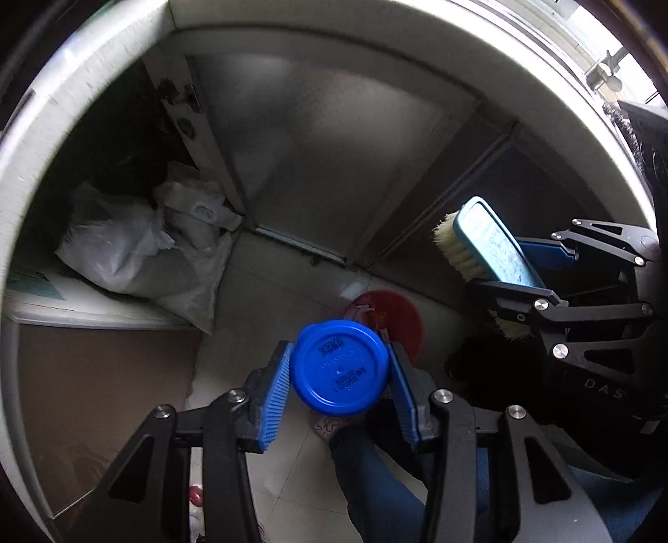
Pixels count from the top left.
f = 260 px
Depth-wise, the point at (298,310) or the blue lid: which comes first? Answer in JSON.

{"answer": "blue lid"}

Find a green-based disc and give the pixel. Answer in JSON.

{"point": null}

